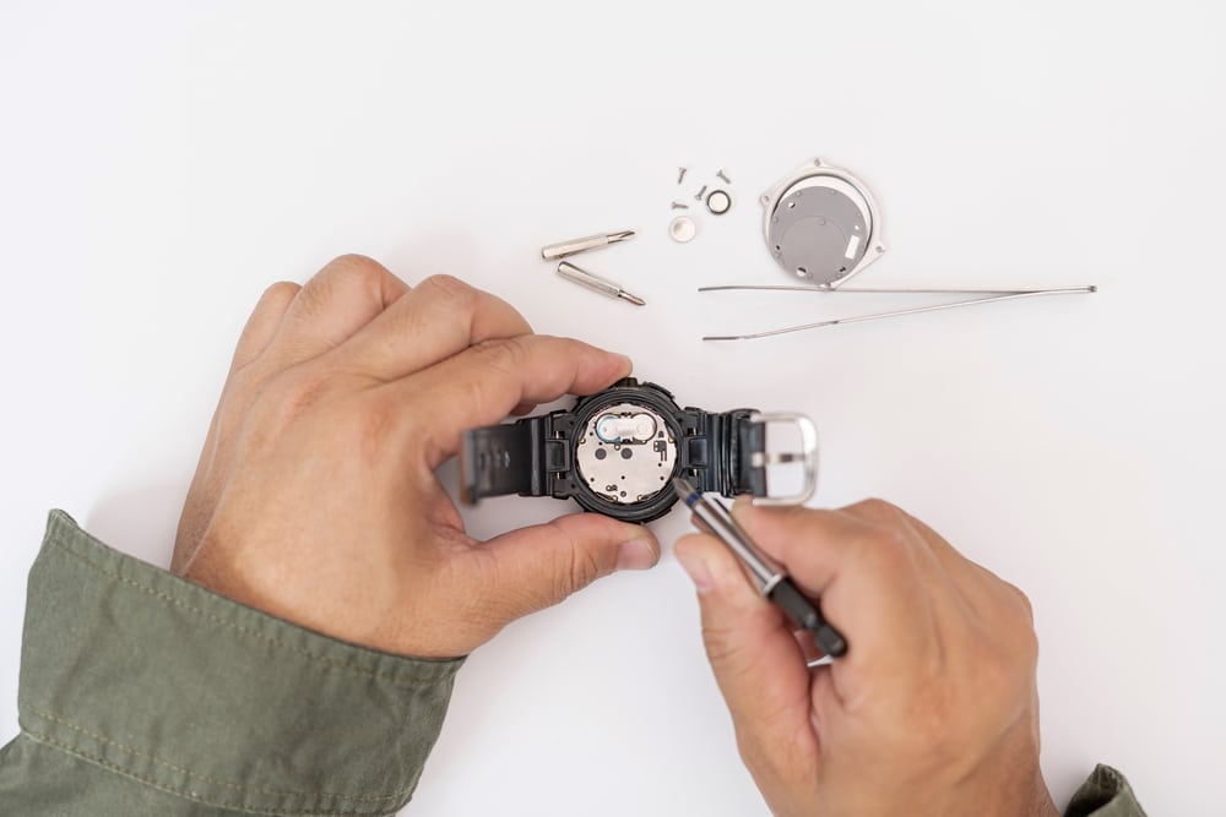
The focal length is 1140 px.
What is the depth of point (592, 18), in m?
0.429
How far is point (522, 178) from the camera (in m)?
0.429
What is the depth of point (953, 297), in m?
0.419
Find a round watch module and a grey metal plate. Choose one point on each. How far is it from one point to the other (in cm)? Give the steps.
Round watch module: pixel (627, 453), depth ≈ 39.5 cm
Grey metal plate: pixel (818, 234), depth ≈ 42.0 cm
Gap in the image plane ≈ 10.6 cm
Depth gap = 42.0 - 39.5 = 2.5 cm
Distance = √(gap in the image plane² + depth gap²) = √(10.6² + 2.5²) = 10.9 cm
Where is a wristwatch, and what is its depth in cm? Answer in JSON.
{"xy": [632, 453], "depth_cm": 39.5}
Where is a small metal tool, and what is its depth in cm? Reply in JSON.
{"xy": [901, 311], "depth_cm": 41.2}
